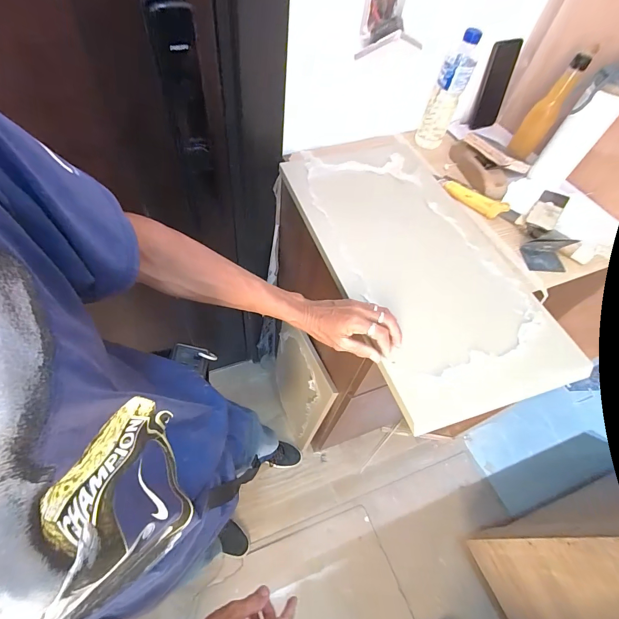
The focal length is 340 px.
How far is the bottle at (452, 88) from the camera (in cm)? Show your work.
Edges: (475, 27), (422, 148)
Real size parallel to the image plane ≈ 30.5 cm
Apparent size = √((475 − 422)² + (148 − 27)²) = 132 px
Depth = focal length × real size ÷ apparent size = 340 × 30.5 ÷ 132 = 78.6 cm
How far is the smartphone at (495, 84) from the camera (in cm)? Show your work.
Edges: (509, 39), (478, 129)
Real size parallel to the image plane ≈ 24.6 cm
Apparent size = √((509 − 478)² + (129 − 39)²) = 95 px
Depth = focal length × real size ÷ apparent size = 340 × 24.6 ÷ 95 = 88.0 cm
